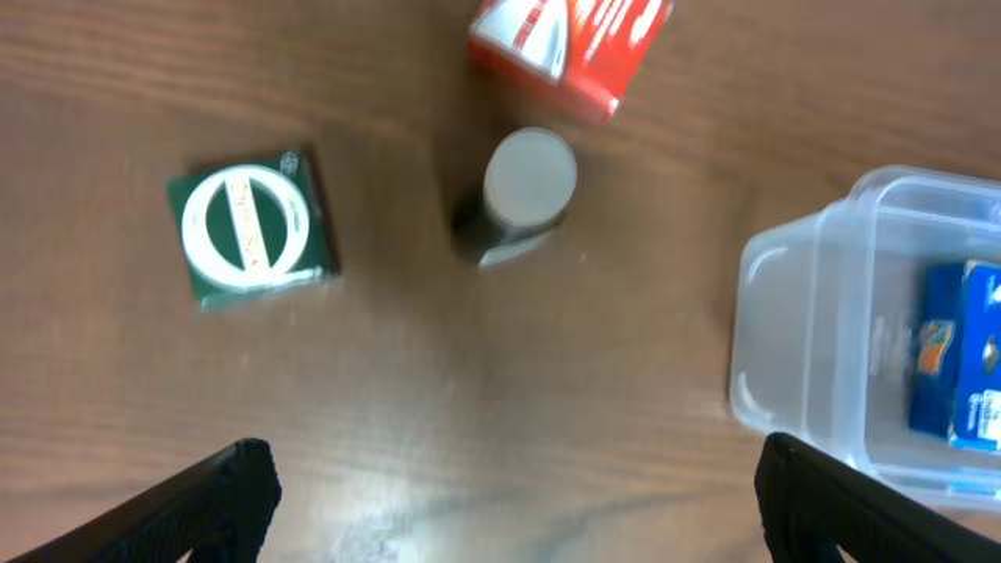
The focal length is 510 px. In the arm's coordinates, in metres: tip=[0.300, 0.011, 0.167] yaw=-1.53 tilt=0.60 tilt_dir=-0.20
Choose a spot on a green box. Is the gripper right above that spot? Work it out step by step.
Green box: at (247, 211)
Spot straight below the gripper: (449, 386)
Offset right in the picture: about -0.098 m
Offset up in the picture: about 0.082 m
Picture right, in the arm's axes = (cos(yaw), sin(yaw)) = (cos(-1.53), sin(-1.53)) = (0.041, -0.999)
Picture up, in the arm's axes = (-sin(yaw), cos(yaw)) = (0.999, 0.041)
Move = offset right * picture right + offset up * picture up = -0.098 * (0.041, -0.999) + 0.082 * (0.999, 0.041) = (0.078, 0.101) m
Goal = tip + move = (0.300, 0.011) + (0.078, 0.101) = (0.378, 0.112) m
Length of the move = sqrt(0.078^2 + 0.101^2) = 0.128 m
Lined up (within 0.02 m)? 0.128 >= 0.02, so no
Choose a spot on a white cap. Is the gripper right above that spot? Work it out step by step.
White cap: at (529, 182)
Spot straight below the gripper: (449, 386)
Offset right in the picture: about 0.019 m
Offset up in the picture: about 0.076 m
Picture right, in the arm's axes = (cos(yaw), sin(yaw)) = (cos(-1.53), sin(-1.53)) = (0.041, -0.999)
Picture up, in the arm's axes = (-sin(yaw), cos(yaw)) = (0.999, 0.041)
Move = offset right * picture right + offset up * picture up = 0.019 * (0.041, -0.999) + 0.076 * (0.999, 0.041) = (0.077, -0.016) m
Goal = tip + move = (0.300, 0.011) + (0.077, -0.016) = (0.377, -0.005) m
Length of the move = sqrt(0.077^2 + (-0.016)^2) = 0.079 m
Lined up (within 0.02 m)? 0.079 >= 0.02, so no
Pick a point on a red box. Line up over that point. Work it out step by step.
Red box: at (568, 46)
Spot straight below the gripper: (449, 386)
Offset right in the picture: about 0.054 m
Offset up in the picture: about 0.174 m
Picture right, in the arm's axes = (cos(yaw), sin(yaw)) = (cos(-1.53), sin(-1.53)) = (0.041, -0.999)
Picture up, in the arm's axes = (-sin(yaw), cos(yaw)) = (0.999, 0.041)
Move = offset right * picture right + offset up * picture up = 0.054 * (0.041, -0.999) + 0.174 * (0.999, 0.041) = (0.176, -0.047) m
Goal = tip + move = (0.300, 0.011) + (0.176, -0.047) = (0.476, -0.036) m
Length of the move = sqrt(0.176^2 + (-0.047)^2) = 0.182 m
Already lined up (within 0.02 m)? 0.182 >= 0.02, so no
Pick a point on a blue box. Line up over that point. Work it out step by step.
Blue box: at (957, 372)
Spot straight below the gripper: (449, 386)
Offset right in the picture: about 0.277 m
Offset up in the picture: about 0.009 m
Picture right, in the arm's axes = (cos(yaw), sin(yaw)) = (cos(-1.53), sin(-1.53)) = (0.041, -0.999)
Picture up, in the arm's axes = (-sin(yaw), cos(yaw)) = (0.999, 0.041)
Move = offset right * picture right + offset up * picture up = 0.277 * (0.041, -0.999) + 0.009 * (0.999, 0.041) = (0.020, -0.276) m
Goal = tip + move = (0.300, 0.011) + (0.020, -0.276) = (0.320, -0.265) m
Length of the move = sqrt(0.020^2 + (-0.276)^2) = 0.277 m
Already lined up (within 0.02 m)? 0.277 >= 0.02, so no
